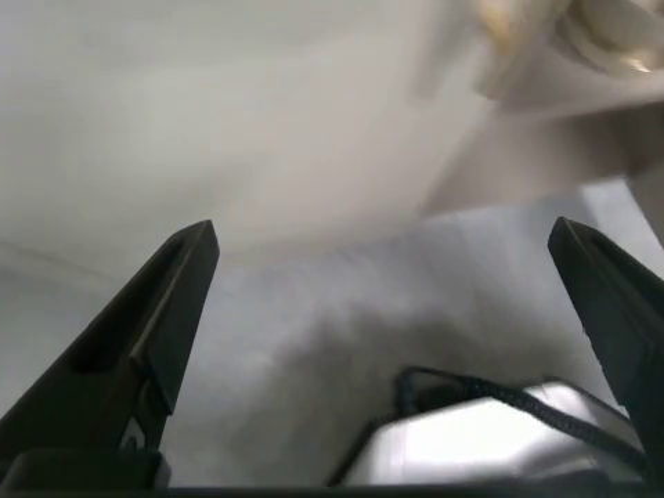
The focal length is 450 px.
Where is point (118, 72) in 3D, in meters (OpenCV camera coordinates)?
(-0.092, -0.076, 0.197)

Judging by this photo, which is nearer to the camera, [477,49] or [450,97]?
[477,49]

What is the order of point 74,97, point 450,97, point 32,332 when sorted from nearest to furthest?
point 74,97 < point 450,97 < point 32,332

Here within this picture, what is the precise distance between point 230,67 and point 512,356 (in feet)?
2.452

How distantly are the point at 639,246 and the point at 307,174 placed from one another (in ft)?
2.527

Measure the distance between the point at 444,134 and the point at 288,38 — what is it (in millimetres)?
176

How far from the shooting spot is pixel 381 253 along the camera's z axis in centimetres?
82.2

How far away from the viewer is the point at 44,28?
6.53 inches

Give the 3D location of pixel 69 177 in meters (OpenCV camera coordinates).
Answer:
(-0.160, -0.044, 0.280)

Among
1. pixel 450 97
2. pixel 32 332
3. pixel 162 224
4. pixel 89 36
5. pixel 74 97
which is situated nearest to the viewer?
pixel 89 36

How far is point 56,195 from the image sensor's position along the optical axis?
11.78 inches

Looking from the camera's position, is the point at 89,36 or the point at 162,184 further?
the point at 162,184

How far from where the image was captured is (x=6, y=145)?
0.764 feet

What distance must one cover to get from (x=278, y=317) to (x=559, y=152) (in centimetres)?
55.8

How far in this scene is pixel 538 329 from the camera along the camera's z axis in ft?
2.624

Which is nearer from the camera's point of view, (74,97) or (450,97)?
(74,97)

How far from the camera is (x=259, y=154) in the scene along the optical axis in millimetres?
303

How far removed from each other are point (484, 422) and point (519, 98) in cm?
36.2

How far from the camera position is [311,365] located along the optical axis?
2.576 ft

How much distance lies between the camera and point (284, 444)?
765 millimetres

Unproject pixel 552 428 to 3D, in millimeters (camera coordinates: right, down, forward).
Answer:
(263, 213, 514)

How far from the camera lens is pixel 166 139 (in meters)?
0.261

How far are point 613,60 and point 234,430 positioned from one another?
74.4cm
